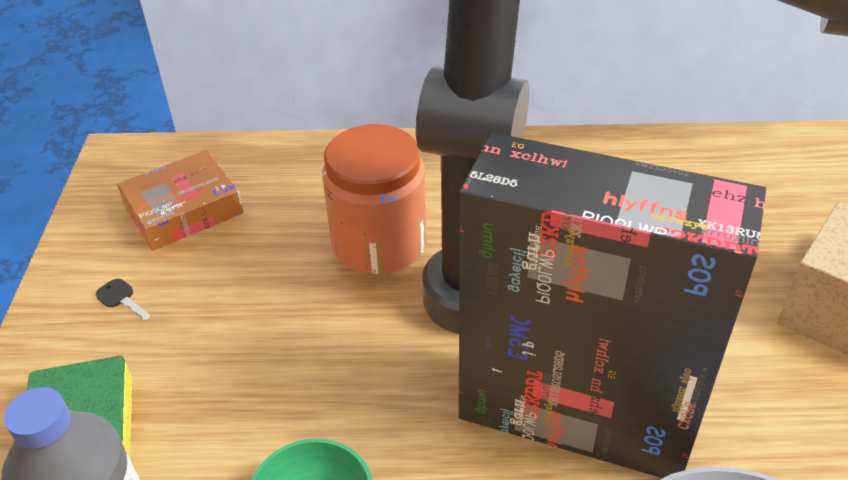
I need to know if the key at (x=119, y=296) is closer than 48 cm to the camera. no
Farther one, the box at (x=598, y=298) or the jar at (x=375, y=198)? the jar
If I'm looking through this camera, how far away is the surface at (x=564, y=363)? around 55.2 cm
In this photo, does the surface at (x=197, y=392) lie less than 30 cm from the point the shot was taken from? no
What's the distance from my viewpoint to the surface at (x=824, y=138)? around 86.4 cm
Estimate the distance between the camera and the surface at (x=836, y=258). around 64.7 cm
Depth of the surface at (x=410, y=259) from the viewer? around 73.9 cm
